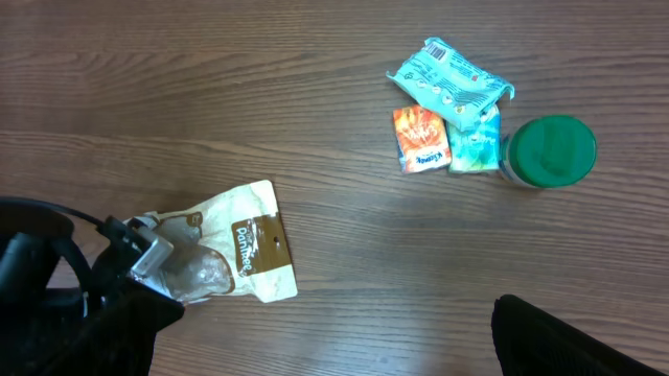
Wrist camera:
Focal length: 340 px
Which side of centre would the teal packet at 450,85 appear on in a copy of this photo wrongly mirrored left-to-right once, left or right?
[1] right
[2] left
2
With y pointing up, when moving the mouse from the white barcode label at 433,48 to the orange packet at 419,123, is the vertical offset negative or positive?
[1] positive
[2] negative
2
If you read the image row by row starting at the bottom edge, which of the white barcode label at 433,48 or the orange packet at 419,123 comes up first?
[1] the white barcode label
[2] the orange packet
2
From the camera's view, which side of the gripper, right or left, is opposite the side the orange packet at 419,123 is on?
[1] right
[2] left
2
